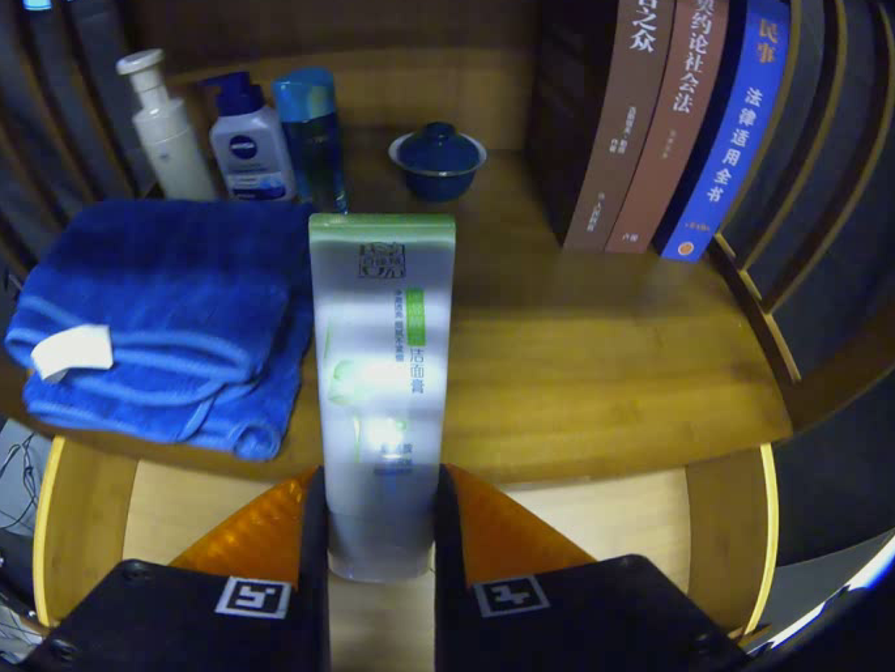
To tow the blue book toward the nearer side edge of the picture, do you pull it left? -> no
A box must be placed so both the white tube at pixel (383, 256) and the blue book are to its left in the image. Which one should it sit just beside, the blue book or the white tube? -> the blue book
